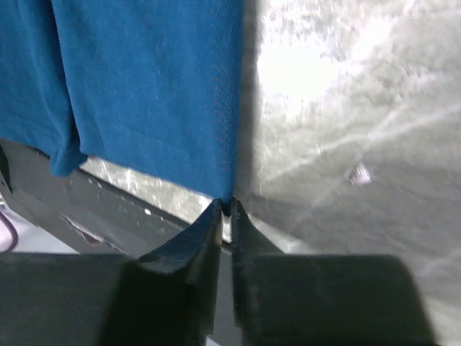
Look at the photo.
How far does the hand need to go straight ahead to be even with the blue fabric at (148,93), in inches? Use a full sentence.
Projected onto the approach axis, the distance from the fingertips to the blue fabric at (148,93) comes to 1.5 inches.

Compute the lateral displacement of the blue fabric at (148,93) from the center of the fingertips. Answer in inches. Use a full sentence.
The left-right offset of the blue fabric at (148,93) with respect to the end effector is 1.5 inches to the left.

